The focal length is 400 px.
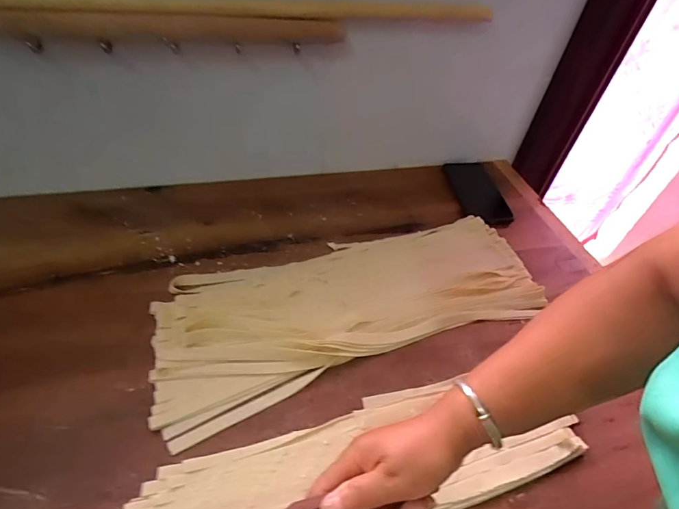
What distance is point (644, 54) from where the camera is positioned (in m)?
1.041

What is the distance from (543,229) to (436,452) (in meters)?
0.509

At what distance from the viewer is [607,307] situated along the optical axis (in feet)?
0.996

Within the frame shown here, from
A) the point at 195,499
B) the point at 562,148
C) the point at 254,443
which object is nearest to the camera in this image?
the point at 195,499

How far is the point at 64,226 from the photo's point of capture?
1.933 ft

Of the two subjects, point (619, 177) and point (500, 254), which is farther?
point (619, 177)

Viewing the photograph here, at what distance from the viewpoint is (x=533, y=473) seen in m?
0.393

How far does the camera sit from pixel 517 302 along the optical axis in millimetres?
550

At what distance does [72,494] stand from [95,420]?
0.222ft

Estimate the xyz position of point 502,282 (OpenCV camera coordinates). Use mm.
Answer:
(229, 40, 566)

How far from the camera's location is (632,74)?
1.071 m

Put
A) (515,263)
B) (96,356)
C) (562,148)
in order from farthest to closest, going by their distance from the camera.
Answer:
(562,148) → (515,263) → (96,356)

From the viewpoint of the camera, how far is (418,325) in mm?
507

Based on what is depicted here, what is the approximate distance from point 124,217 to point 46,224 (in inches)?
4.21

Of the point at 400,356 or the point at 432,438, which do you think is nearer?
the point at 432,438

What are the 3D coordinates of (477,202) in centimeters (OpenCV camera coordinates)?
(24.3, -9.1, 71.5)

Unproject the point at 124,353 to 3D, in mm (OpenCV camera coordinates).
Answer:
(-247, 114, 461)

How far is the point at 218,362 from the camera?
451 mm

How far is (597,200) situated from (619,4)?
944mm

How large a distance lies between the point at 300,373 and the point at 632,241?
169.4cm

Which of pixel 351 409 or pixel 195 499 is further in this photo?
pixel 351 409

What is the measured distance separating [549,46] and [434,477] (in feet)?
2.198

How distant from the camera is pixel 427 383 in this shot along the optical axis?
45.9 centimetres
